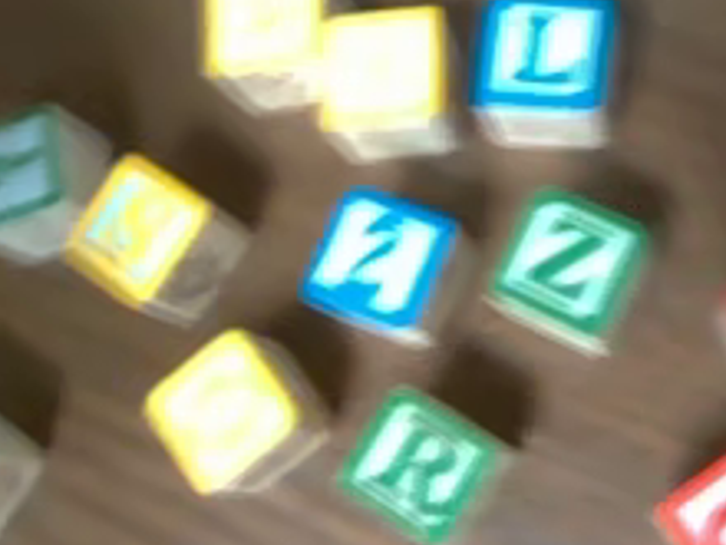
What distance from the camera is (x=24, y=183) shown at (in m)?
0.301

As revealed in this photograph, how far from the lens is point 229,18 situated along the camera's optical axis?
29.5 centimetres

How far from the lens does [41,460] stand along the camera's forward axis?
31.5 cm

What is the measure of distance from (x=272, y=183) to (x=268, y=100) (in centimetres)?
2.3

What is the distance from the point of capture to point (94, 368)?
31.8cm

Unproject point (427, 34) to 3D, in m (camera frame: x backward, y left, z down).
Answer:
(-0.276, -0.017, -0.061)

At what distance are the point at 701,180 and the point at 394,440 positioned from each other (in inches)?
4.21

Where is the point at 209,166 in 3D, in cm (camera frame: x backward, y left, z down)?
(-32.1, 4.3, -3.1)

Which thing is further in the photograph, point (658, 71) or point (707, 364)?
point (658, 71)

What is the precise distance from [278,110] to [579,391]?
0.120 metres

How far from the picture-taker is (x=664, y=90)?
286mm

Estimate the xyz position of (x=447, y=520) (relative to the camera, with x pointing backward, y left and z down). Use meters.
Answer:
(-0.249, -0.020, 0.058)

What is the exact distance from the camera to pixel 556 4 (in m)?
0.268

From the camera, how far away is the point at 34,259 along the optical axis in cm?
33.0

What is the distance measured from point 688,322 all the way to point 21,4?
0.745ft

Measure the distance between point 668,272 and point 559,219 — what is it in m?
0.040

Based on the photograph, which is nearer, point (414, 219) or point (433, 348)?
point (414, 219)

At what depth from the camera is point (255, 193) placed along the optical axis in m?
0.315

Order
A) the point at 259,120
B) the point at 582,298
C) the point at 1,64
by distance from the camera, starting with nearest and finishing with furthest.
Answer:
the point at 582,298
the point at 259,120
the point at 1,64

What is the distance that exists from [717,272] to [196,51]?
16.7 centimetres

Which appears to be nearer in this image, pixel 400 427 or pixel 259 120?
pixel 400 427

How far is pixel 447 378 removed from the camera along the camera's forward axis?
287mm

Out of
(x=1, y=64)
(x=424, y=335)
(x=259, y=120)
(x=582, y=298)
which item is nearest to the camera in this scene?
(x=582, y=298)
